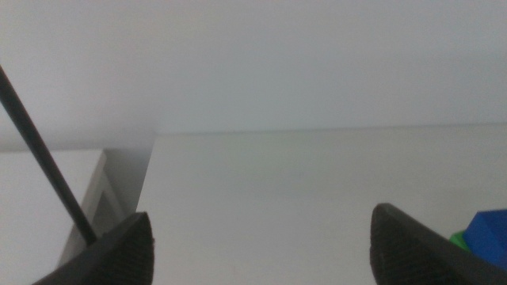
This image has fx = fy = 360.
Find the gripper displacement, left-right and up-down in the camera view, that aligns it with the blue cube.
(A) left 0.266 meters, up 0.180 meters
(B) right 0.266 meters, up 0.180 meters
(C) right 0.266 meters, down 0.180 meters
(D) left 0.266 meters, down 0.180 meters
Answer:
C
Measured only along the gripper's pointing direction, how far away from the fingertips is the blue cube?
(A) 0.251 meters
(B) 0.444 meters
Answer:
A
